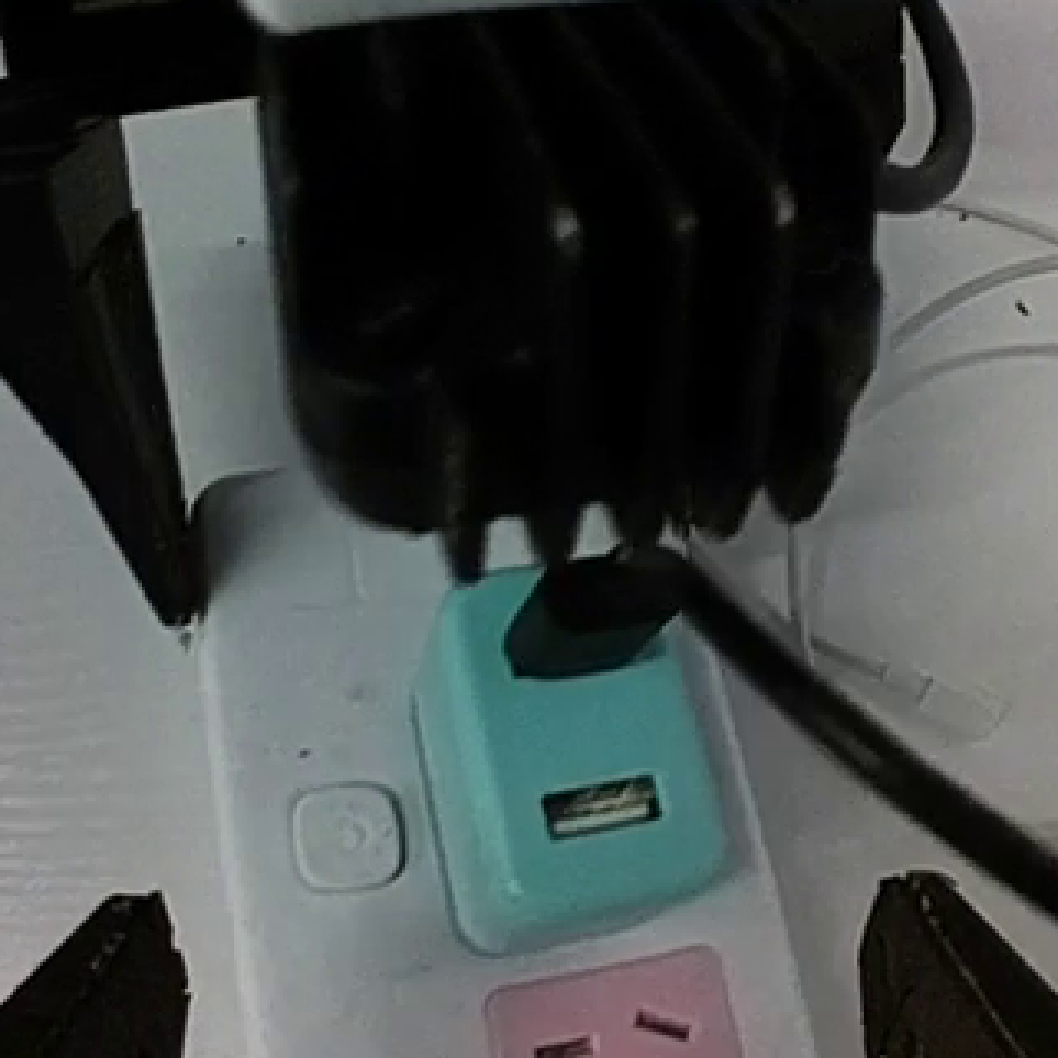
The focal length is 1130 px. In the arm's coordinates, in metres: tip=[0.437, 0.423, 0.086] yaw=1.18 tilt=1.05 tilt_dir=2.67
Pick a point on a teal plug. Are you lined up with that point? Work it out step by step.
Teal plug: at (585, 792)
Where the gripper would land if lowered vertically: (472, 986)
Error right in the image ≈ 0.008 m
Error up in the image ≈ 0.018 m
Image right, in the arm's axes = (cos(yaw), sin(yaw)) = (cos(1.18), sin(1.18)) = (0.381, 0.925)
Image up, in the arm's axes = (-sin(yaw), cos(yaw)) = (-0.925, 0.381)
Move = error right · image right + error up · image up = 0.008 · (0.381, 0.925) + 0.018 · (-0.925, 0.381) = (-0.014, 0.014) m
Target = tip + move = (0.437, 0.423) + (-0.014, 0.014) = (0.423, 0.437) m
Distance to move = √((-0.014)² + 0.014²) = 0.01980 m
Lined up (within 0.02 m)? 0.01980 < 0.02, so yes
